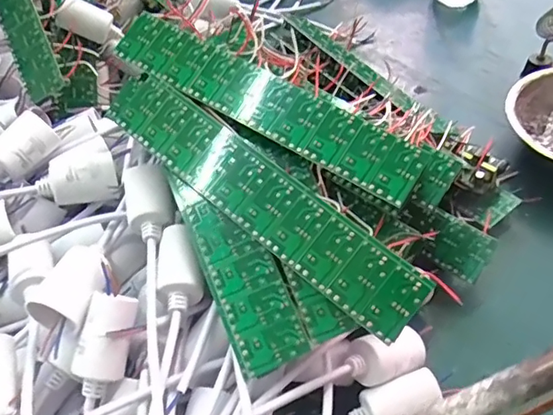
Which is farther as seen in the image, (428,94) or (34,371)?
(428,94)

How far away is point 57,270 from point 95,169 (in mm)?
98

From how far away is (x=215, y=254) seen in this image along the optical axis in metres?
0.29

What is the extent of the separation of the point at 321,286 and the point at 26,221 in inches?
8.63

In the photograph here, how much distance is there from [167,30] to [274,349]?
0.21m

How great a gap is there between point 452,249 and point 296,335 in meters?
0.14

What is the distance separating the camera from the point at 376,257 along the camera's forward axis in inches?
10.16

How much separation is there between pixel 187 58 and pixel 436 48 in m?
0.33

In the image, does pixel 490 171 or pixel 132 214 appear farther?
pixel 490 171

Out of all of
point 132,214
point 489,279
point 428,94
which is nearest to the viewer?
point 132,214

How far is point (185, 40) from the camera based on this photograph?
31.6 centimetres

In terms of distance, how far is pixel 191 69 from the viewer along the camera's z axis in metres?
0.31

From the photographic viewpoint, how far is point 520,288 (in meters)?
0.38

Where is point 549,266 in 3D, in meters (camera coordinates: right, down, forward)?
(0.204, 0.044, 0.377)

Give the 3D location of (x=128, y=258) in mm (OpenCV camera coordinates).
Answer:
(-96, 33, 329)

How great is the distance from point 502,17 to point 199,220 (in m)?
0.47

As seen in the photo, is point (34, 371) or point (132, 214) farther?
point (132, 214)

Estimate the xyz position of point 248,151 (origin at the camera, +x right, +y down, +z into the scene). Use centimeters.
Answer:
(-1.5, -3.2, 28.4)

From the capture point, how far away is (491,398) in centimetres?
18.7

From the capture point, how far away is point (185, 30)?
0.32 m

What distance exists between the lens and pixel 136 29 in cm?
32.7

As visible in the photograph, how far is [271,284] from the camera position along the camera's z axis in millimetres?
276

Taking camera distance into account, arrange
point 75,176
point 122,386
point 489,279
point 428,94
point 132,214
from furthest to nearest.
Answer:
1. point 428,94
2. point 489,279
3. point 75,176
4. point 132,214
5. point 122,386
